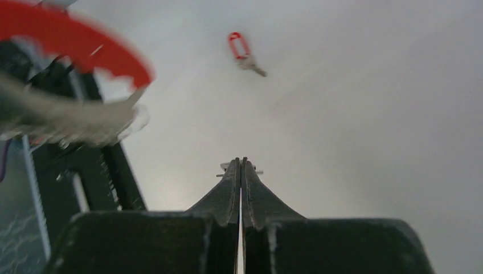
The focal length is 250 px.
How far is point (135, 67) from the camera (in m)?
0.153
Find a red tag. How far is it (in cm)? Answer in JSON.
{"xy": [235, 37], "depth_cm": 40.4}
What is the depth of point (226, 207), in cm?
7.9
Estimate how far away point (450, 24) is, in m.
0.346
